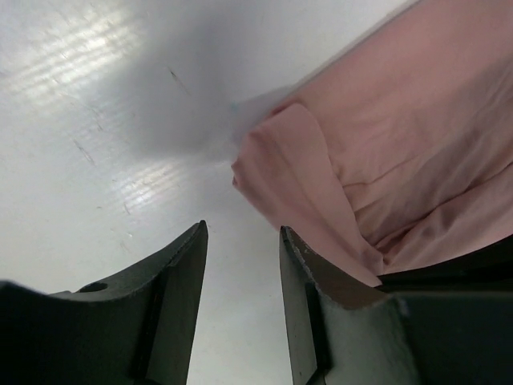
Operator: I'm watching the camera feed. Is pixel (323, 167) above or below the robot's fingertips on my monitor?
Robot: In the image, pixel (323, 167) is above the robot's fingertips.
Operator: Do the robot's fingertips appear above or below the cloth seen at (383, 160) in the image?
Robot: In the image, the robot's fingertips are below the cloth seen at (383, 160).
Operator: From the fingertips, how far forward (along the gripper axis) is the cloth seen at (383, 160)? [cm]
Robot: Looking down the gripper's axis, the fingertips are behind the cloth seen at (383, 160) by 8.0 centimetres.
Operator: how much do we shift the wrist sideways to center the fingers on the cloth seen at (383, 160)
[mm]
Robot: The left/right gap between the gripper fingers and the cloth seen at (383, 160) measures 96 millimetres right.
